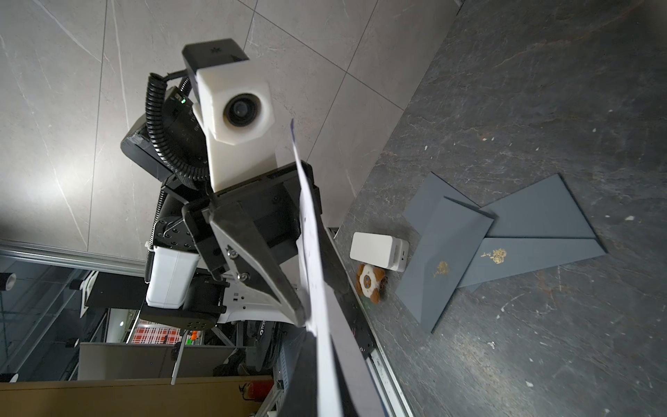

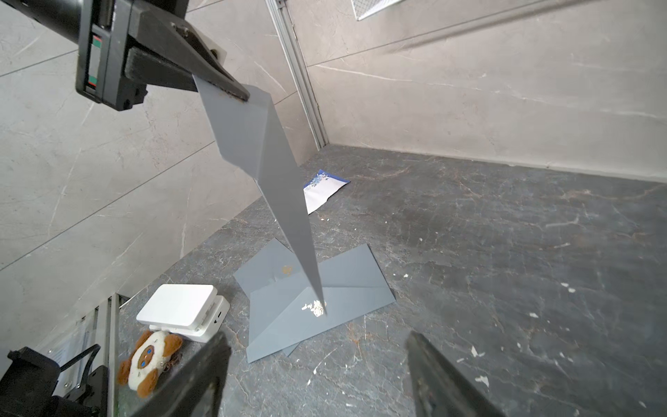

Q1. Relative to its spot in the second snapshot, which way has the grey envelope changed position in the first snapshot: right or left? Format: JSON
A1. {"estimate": "right"}

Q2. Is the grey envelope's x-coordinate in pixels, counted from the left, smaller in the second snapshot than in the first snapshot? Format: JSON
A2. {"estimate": "yes"}

